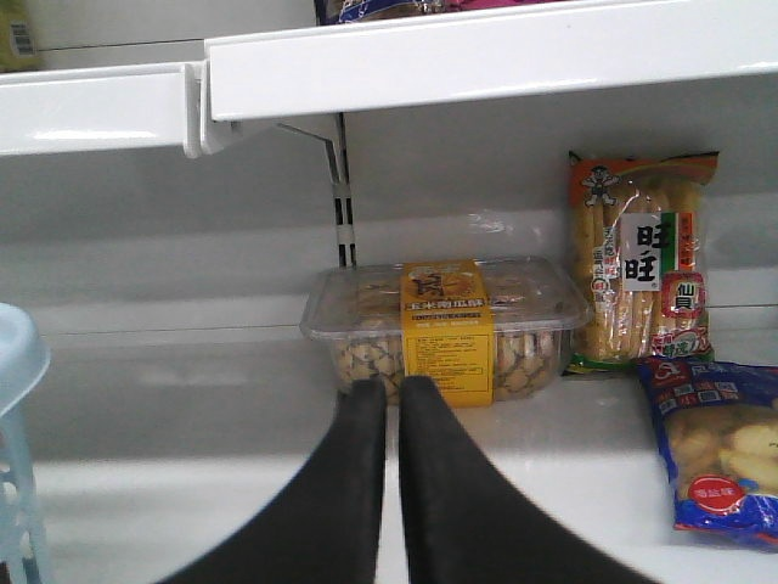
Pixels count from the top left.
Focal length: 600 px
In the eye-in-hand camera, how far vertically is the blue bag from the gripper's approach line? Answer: 17.9 centimetres down
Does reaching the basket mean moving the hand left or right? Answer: left
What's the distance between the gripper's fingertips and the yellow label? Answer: about 36.1 centimetres
